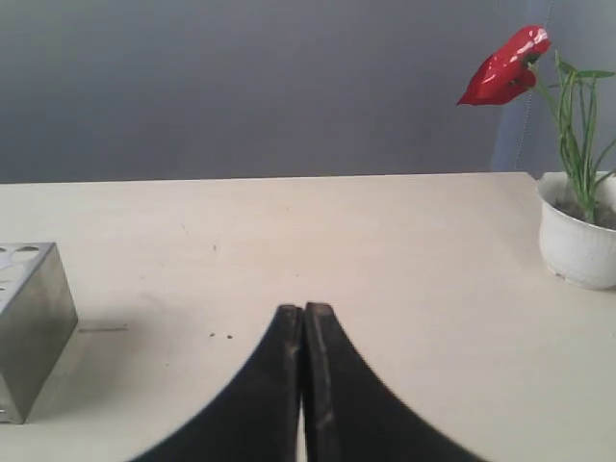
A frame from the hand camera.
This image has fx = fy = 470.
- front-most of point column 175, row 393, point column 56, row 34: point column 175, row 393
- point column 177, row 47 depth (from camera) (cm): 88.7
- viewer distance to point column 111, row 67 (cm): 89.7
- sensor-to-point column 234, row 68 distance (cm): 91.6
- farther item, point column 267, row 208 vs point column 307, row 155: point column 307, row 155
